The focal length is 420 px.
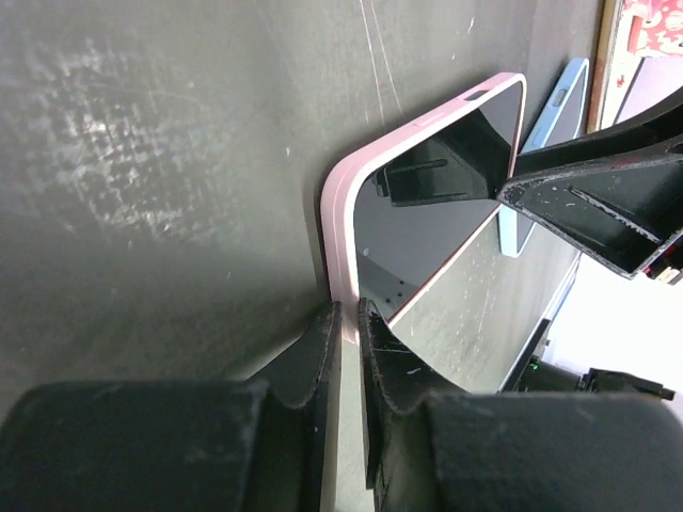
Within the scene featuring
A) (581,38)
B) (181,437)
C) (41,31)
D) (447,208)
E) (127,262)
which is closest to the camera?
(181,437)

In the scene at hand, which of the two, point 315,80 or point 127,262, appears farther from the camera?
point 315,80

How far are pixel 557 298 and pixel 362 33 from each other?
63.0cm

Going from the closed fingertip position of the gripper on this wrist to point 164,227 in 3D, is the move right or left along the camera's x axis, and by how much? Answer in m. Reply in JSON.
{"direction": "left", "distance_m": 0.041}

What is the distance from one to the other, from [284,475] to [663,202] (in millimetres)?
225

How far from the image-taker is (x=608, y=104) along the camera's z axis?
1.530ft

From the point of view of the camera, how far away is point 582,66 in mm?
304

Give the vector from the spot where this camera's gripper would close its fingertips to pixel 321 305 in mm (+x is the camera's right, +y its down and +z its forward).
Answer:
(-10, -2, -1)

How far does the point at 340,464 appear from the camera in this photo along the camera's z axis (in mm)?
197

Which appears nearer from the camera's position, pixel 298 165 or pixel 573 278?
pixel 298 165

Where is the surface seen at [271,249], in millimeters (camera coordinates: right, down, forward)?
(-22, -2, 120)

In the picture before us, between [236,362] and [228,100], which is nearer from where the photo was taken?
[228,100]

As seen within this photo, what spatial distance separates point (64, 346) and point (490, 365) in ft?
1.260

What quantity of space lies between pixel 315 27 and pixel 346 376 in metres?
0.128

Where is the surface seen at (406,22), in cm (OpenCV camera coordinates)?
(2.0, -8.0, 14.2)

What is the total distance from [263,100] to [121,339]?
0.065 metres

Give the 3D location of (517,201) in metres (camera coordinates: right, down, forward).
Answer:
(0.092, -0.030, 0.224)

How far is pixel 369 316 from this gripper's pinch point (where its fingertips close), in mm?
26

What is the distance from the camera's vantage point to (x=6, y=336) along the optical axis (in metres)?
0.074

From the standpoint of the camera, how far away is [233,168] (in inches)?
4.02

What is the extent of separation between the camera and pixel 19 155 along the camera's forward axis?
2.67 inches

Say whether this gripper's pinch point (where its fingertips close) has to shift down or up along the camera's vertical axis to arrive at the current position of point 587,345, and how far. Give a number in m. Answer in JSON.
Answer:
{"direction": "down", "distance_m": 0.147}

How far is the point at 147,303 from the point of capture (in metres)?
0.094

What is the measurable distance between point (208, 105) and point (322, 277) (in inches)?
2.75

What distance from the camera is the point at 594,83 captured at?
0.400 meters

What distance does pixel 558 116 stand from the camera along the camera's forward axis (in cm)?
28.8

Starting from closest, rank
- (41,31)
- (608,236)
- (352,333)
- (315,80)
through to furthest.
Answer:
(41,31), (315,80), (352,333), (608,236)
